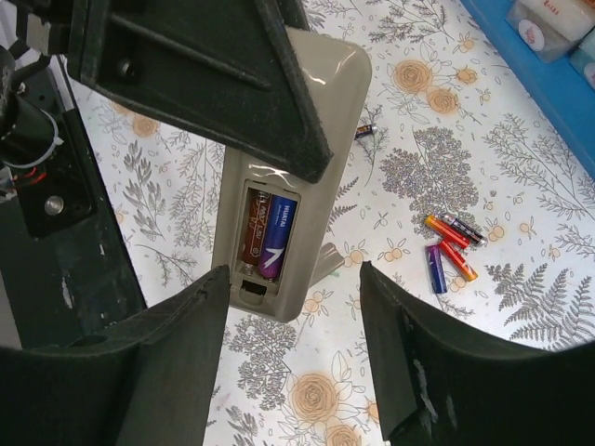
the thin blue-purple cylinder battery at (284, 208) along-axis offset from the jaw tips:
0.8 inches.
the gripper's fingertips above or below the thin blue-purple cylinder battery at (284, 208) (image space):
Below.
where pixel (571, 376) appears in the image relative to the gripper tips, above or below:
Below.
